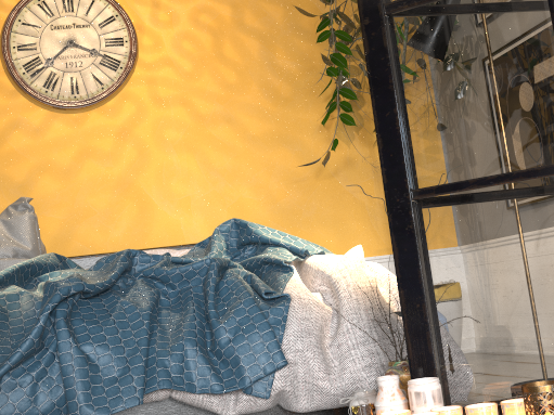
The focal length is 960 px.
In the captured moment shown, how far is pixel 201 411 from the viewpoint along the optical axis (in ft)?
10.0

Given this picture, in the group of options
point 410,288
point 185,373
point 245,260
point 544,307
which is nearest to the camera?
point 544,307

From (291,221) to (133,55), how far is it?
4.19 feet

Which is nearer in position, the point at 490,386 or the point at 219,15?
the point at 490,386

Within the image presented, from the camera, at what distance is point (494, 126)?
2605 mm

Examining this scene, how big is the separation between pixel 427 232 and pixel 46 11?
10.6 ft

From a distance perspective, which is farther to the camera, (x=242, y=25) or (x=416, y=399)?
(x=242, y=25)

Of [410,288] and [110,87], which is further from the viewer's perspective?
[110,87]

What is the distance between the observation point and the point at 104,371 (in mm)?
2896

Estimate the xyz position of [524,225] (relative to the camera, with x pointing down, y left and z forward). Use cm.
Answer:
(5, -66, 256)

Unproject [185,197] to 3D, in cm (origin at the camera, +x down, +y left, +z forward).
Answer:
(-6, 50, 532)

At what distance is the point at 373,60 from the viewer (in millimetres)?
2790

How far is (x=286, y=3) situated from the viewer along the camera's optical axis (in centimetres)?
559

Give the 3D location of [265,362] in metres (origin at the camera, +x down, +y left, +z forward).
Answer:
(0.46, 0.03, 2.94)

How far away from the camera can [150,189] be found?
208 inches

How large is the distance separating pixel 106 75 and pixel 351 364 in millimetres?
2809

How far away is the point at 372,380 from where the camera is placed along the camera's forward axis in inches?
118

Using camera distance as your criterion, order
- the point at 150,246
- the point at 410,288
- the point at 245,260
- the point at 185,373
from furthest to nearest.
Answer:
1. the point at 150,246
2. the point at 245,260
3. the point at 185,373
4. the point at 410,288

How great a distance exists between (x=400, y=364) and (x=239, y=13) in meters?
3.13

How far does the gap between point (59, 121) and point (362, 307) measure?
265cm

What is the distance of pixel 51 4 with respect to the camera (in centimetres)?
523

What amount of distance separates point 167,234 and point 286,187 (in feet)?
2.36

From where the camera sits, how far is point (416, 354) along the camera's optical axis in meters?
2.71
